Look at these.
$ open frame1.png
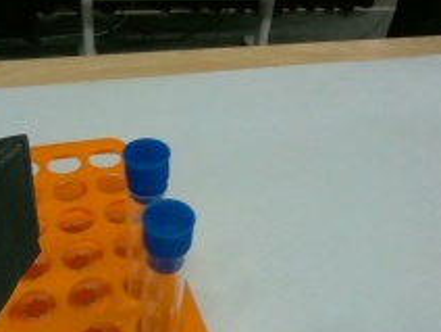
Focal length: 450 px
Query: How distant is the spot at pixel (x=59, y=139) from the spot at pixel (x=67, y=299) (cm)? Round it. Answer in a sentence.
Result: The estimated distance from the spot at pixel (x=59, y=139) to the spot at pixel (x=67, y=299) is 19 cm.
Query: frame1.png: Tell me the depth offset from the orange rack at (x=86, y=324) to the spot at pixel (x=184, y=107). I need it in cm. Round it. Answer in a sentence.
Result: Behind the orange rack at (x=86, y=324), at a greater camera distance, sits the spot at pixel (x=184, y=107), by 23 cm.
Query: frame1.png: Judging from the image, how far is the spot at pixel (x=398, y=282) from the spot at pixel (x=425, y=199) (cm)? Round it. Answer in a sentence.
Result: The direct distance between the spot at pixel (x=398, y=282) and the spot at pixel (x=425, y=199) works out to 9 cm.
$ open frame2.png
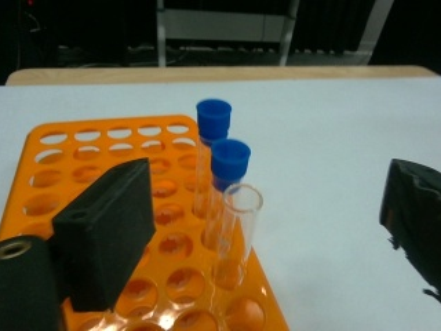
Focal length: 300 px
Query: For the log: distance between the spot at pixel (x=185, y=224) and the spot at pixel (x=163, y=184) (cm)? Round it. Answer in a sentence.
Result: The vector from the spot at pixel (x=185, y=224) to the spot at pixel (x=163, y=184) has a length of 4 cm.
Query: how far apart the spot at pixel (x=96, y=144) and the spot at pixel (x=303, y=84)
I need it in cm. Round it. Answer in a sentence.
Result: A straight line from the spot at pixel (x=96, y=144) to the spot at pixel (x=303, y=84) would be 34 cm long.
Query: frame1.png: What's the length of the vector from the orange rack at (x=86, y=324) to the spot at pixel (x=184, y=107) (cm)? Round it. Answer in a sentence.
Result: The 3D distance between the orange rack at (x=86, y=324) and the spot at pixel (x=184, y=107) comes to 26 cm.
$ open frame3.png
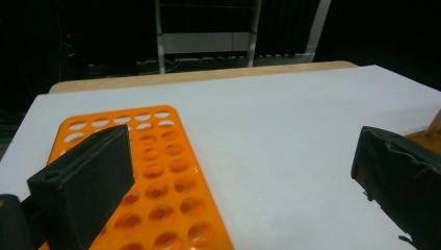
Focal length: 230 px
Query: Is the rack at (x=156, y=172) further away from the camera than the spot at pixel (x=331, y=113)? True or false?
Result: false
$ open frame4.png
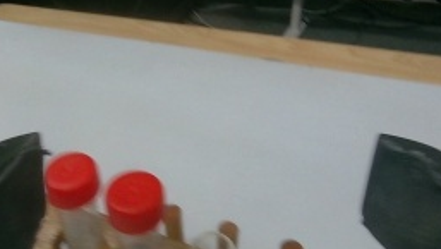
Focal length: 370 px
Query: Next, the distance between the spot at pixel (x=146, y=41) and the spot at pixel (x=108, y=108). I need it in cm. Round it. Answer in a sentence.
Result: Measured in 3D, the distance from the spot at pixel (x=146, y=41) to the spot at pixel (x=108, y=108) is 15 cm.
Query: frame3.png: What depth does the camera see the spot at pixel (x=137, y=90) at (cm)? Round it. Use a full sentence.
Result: The distance between the camera and the spot at pixel (x=137, y=90) comes out to 41 cm.
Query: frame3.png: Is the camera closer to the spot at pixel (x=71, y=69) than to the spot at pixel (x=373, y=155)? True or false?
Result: false
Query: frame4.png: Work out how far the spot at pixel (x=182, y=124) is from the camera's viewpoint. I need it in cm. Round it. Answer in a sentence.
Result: The spot at pixel (x=182, y=124) lies at roughly 35 cm from the camera.
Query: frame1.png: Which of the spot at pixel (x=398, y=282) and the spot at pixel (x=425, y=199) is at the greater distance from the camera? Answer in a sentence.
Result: Between the spot at pixel (x=398, y=282) and the spot at pixel (x=425, y=199), the more distant from the lens is the spot at pixel (x=425, y=199).
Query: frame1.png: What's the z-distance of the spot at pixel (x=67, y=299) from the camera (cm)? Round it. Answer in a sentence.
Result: The range from the camera to the spot at pixel (x=67, y=299) is 19 cm.
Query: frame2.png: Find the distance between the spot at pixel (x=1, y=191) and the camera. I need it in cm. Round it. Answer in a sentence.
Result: The image puts the spot at pixel (x=1, y=191) at a depth of 25 cm.
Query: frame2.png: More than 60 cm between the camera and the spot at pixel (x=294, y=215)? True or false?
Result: false
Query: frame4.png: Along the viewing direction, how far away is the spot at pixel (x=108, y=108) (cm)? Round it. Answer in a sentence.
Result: The range from the camera to the spot at pixel (x=108, y=108) is 38 cm.
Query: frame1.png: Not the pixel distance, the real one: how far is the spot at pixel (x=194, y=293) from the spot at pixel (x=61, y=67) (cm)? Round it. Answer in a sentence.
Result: The distance separating the spot at pixel (x=194, y=293) and the spot at pixel (x=61, y=67) is roughly 32 cm.
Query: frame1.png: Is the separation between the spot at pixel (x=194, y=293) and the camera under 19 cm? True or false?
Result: false
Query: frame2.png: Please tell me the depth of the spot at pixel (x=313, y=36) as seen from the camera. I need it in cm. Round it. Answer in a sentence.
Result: From the lens, the spot at pixel (x=313, y=36) is about 233 cm away.
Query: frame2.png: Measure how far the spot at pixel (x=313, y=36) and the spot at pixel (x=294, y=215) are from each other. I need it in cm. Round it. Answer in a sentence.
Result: As the crow flies, the spot at pixel (x=313, y=36) to the spot at pixel (x=294, y=215) is 244 cm.
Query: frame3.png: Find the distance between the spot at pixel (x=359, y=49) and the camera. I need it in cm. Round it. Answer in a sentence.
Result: The distance from the camera to the spot at pixel (x=359, y=49) is 125 cm.
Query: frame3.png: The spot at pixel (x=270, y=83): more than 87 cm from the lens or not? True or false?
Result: false
